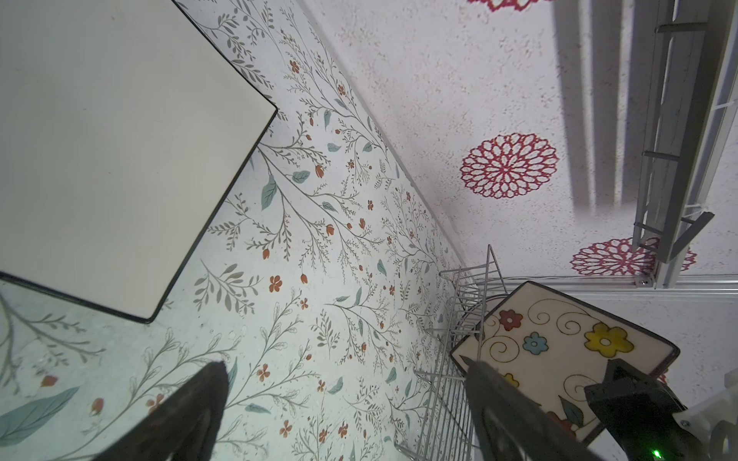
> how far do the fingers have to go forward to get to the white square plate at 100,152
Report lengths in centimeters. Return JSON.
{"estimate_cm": 12}
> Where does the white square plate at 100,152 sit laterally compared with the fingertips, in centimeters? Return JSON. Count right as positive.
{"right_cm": -17}
